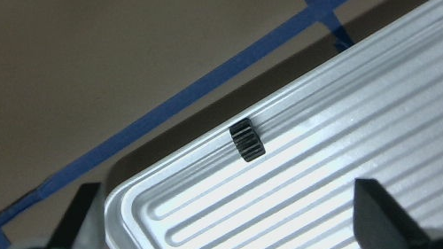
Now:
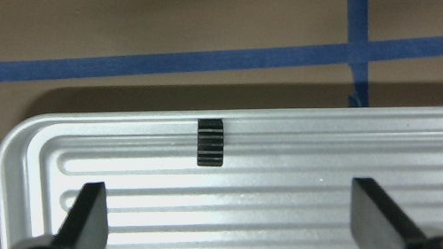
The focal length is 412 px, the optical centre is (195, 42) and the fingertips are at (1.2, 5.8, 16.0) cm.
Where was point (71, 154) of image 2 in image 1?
[155, 203]
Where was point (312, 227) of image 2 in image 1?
[367, 159]
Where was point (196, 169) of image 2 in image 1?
[251, 164]
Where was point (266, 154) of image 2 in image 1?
[297, 124]
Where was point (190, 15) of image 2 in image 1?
[180, 54]
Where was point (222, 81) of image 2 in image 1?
[232, 89]
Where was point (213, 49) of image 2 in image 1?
[211, 69]
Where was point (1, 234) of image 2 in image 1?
out of view
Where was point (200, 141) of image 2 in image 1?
[237, 144]
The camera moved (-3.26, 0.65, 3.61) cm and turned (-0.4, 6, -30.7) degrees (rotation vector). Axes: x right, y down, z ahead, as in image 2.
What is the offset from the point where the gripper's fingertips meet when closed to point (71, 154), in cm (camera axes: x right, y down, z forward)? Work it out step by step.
Same point in image 1: (155, 203)
Lens distortion: small
Corrected for the turn = (155, 203) rotated by (0.4, -6, 30.7) degrees = (35, 149)
Disparity in x = 35 − 71 = -36 px
Pixels from centre = 35 − 195 = -160 px
Depth = (focal length × move right − pixels from centre × move ahead) ÷ disparity = (412 × (-3.26) − (-160) × 3.61) ÷ (-36) = (-1343.12 − (-577.6)) ÷ (-36) = -765.52 ÷ (-36) = 21.3 cm
Right of the camera = (x − centre x) × depth ÷ focal length = (71 − 195) × 21.3 ÷ 412 = -6.4 cm
Down from the camera = (y − centre y) × depth ÷ focal length = (154 − 42) × 21.3 ÷ 412 = 5.8 cm
Offset = (right, down, depth) − fingertips = (-6.4, 5.8, 21.3) − (1.2, 5.8, 16.0) = (-7.6, 0.0, 5.3) cm
If I closed now, would that point be between the fingertips? no
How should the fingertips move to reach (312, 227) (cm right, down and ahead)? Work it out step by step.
Same point in image 1: (367, 159)
Lens distortion: small
Corrected for the turn = (367, 159) rotated by (0.4, -6, 30.7) degrees = (241, 211)
Disparity in x = 241 − 312 = -71 px
Pixels from centre = 241 − 195 = 46 px
Depth = (focal length × move right − pixels from centre × move ahead) ÷ disparity = (412 × (-3.26) − 46 × 3.61) ÷ (-71) = (-1343.12 − 166.06) ÷ (-71) = -1509.18 ÷ (-71) = 21.3 cm
Right of the camera = (x − centre x) × depth ÷ focal length = (312 − 195) × 21.3 ÷ 412 = 6.0 cm
Down from the camera = (y − centre y) × depth ÷ focal length = (227 − 42) × 21.3 ÷ 412 = 9.6 cm
Offset = (right, down, depth) − fingertips = (6.0, 9.6, 21.3) − (1.2, 5.8, 16.0) = (4.8, 3.8, 5.3) cm
If I closed now, would that point be between the fingertips? no
